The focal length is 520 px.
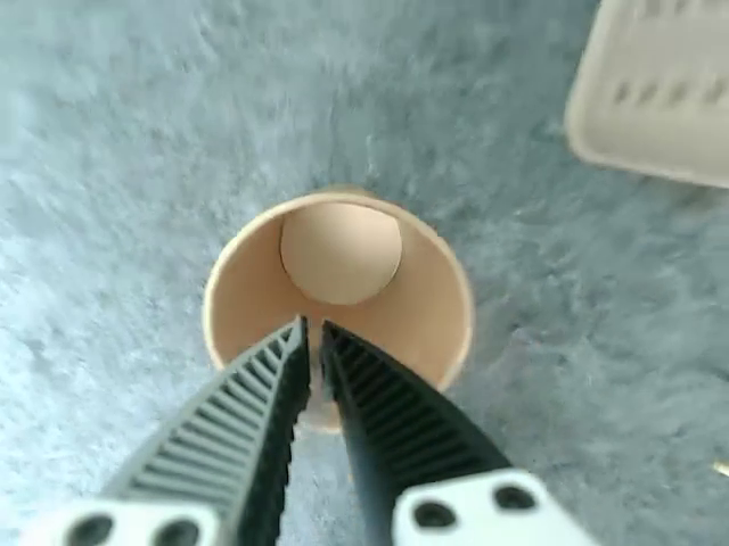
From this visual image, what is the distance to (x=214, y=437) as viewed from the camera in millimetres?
93

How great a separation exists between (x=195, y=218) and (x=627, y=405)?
0.209 m

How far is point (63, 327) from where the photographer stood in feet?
0.763

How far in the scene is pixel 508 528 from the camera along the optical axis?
2.73 inches

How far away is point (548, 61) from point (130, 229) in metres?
0.181

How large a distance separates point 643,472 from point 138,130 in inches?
10.78

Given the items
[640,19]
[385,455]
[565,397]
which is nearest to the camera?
[385,455]

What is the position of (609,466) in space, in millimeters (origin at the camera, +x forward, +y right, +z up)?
(246, 121, -94)

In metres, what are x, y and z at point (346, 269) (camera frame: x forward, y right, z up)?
(0.216, -0.003, -0.001)

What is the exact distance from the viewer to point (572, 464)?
24.6 centimetres

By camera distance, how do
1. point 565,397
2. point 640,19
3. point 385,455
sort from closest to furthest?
point 385,455, point 640,19, point 565,397

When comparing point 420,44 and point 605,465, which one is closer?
point 420,44

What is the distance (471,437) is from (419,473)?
0.012 metres

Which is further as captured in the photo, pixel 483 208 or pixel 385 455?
pixel 483 208

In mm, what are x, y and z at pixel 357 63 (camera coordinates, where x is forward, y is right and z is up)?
(201, 1, 79)

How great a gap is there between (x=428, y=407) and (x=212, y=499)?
41 mm

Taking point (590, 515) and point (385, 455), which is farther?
point (590, 515)

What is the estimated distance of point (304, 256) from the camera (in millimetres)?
218

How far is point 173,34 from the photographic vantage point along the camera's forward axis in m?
0.200

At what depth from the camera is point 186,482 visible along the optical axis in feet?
0.275

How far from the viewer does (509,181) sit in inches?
8.33

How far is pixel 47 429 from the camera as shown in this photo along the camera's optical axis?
24.8 cm

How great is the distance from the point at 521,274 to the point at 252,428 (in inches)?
6.18
